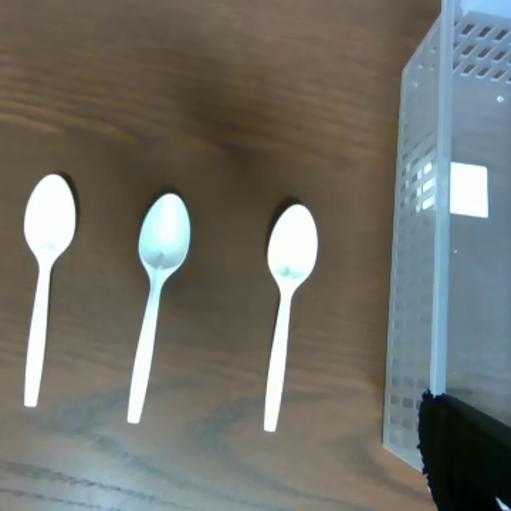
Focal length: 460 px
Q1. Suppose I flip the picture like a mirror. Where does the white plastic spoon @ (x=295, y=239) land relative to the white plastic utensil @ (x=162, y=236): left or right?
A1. left

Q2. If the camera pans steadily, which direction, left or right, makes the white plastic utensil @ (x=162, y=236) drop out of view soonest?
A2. right

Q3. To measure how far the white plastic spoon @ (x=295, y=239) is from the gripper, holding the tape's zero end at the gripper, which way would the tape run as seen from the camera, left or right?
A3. right

